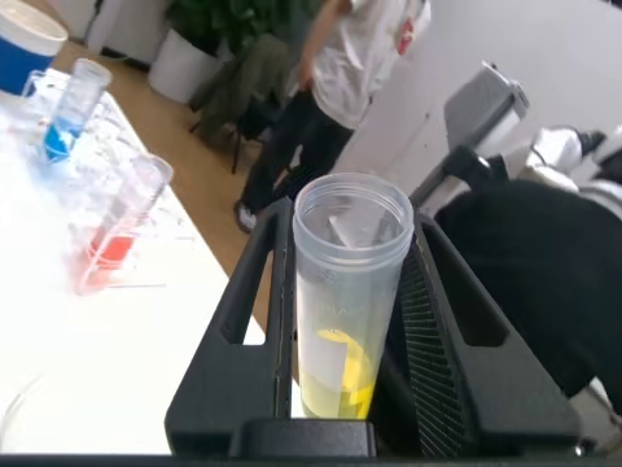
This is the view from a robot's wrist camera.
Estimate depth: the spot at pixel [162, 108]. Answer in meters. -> 2.74 metres.
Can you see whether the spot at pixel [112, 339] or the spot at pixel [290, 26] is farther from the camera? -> The spot at pixel [290, 26].
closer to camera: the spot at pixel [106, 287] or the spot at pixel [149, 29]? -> The spot at pixel [106, 287].
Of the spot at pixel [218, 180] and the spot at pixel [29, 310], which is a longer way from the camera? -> The spot at pixel [218, 180].
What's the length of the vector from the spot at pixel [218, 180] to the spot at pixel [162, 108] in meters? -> 0.75 metres.
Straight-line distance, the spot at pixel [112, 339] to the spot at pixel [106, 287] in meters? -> 0.05 metres.
